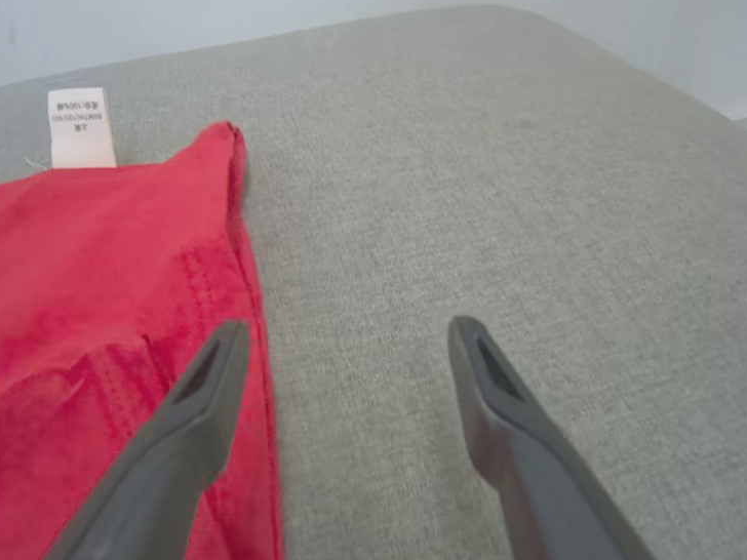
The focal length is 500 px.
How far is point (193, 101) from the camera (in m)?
0.274
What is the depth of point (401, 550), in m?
0.119
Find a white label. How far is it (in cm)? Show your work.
Location: (76, 106)
Endpoints: (79, 88), (84, 167)
Size in pixels = √((84 - 79)² + (167 - 88)²) = 79 px
Physical size ≈ 3.1 cm
Depth = focal length × physical size / size in pixels = 500 × 3.1 / 79 = 19.6 cm
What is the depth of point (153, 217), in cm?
19.2
